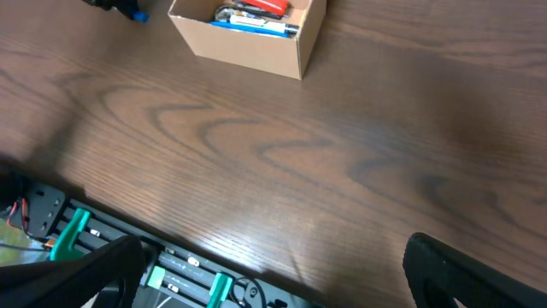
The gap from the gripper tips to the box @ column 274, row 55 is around 34.1cm.
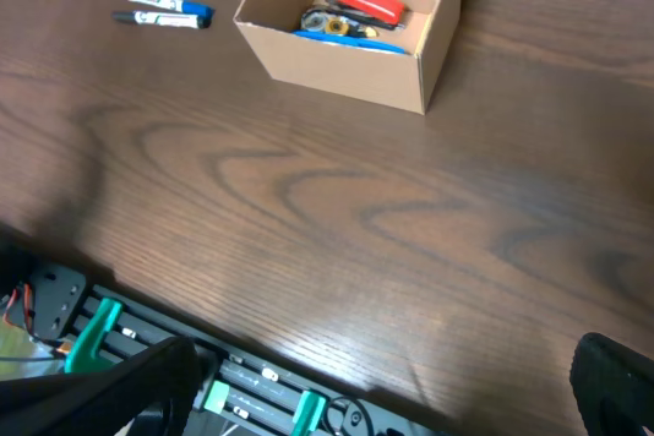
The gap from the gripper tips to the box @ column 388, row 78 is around 33.9cm.
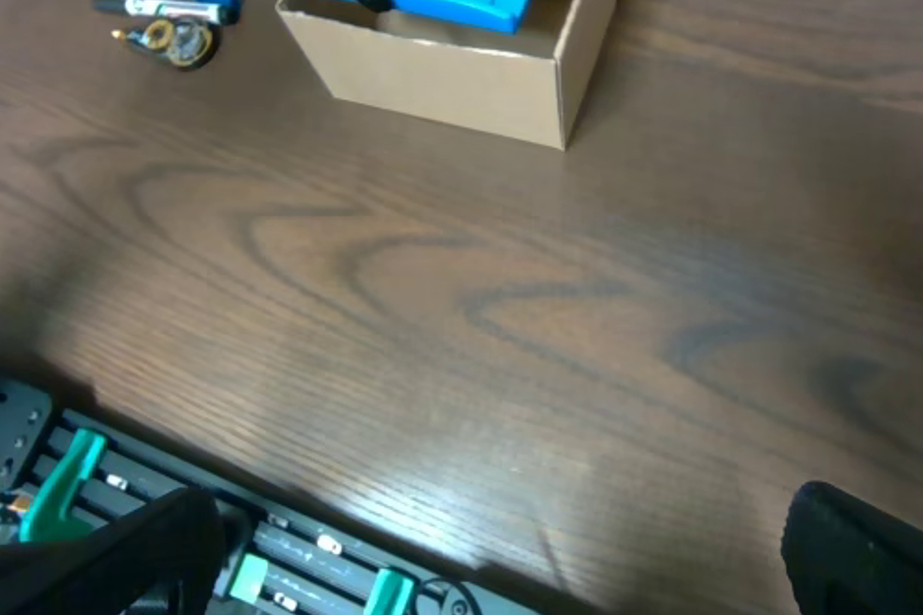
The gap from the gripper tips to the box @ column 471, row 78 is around 34.1cm.
